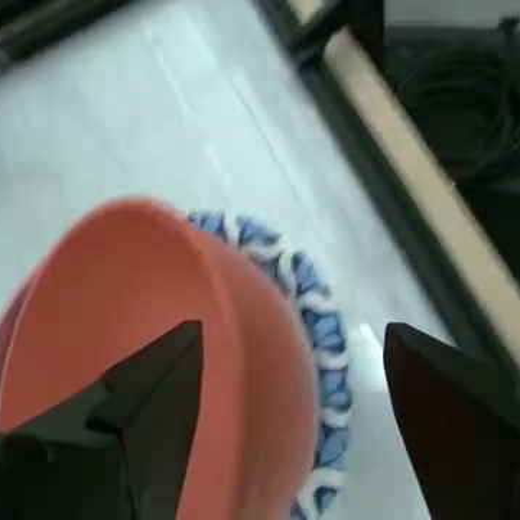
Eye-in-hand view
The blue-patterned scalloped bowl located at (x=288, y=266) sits 12 cm from the gripper's fingertips.
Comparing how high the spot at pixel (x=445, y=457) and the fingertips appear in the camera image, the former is lower.
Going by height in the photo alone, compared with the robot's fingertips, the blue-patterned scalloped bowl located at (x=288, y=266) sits higher.
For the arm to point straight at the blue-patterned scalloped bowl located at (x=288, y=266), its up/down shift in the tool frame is 3 cm down.
